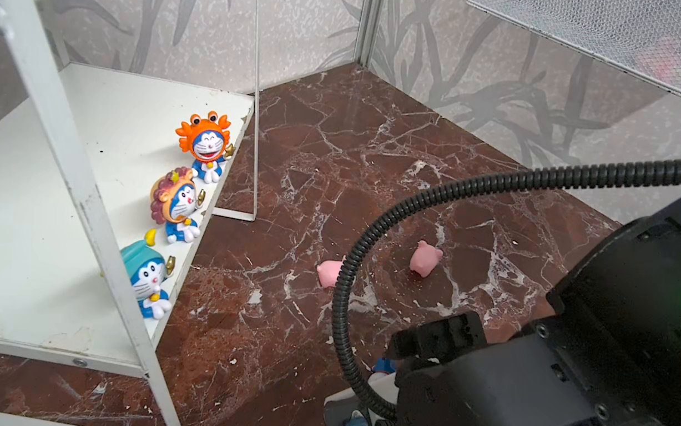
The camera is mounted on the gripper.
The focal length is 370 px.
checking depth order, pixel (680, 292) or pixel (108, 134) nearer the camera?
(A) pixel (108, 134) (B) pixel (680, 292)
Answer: (B)
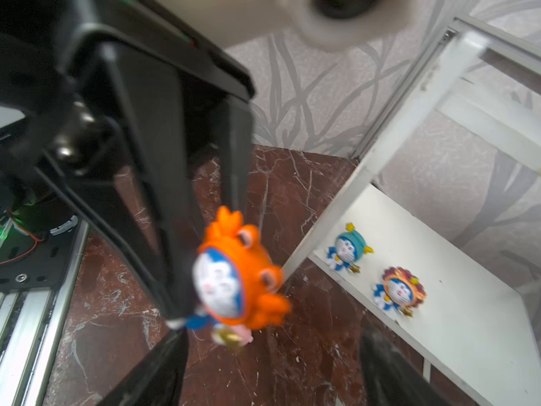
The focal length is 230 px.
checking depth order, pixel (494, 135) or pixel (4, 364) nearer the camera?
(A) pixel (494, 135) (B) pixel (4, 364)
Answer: (A)
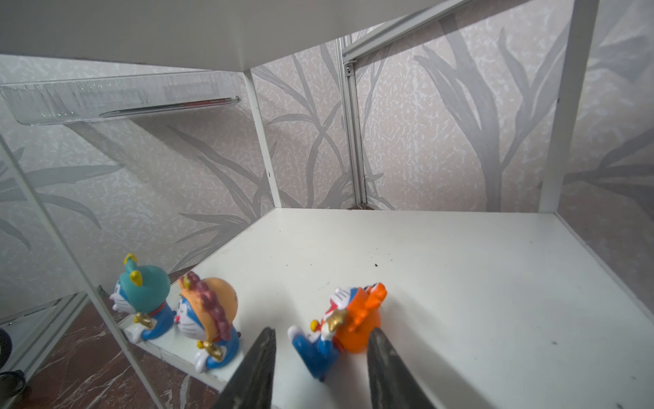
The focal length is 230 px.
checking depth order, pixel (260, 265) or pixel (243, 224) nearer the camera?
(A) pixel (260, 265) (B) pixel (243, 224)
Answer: (A)
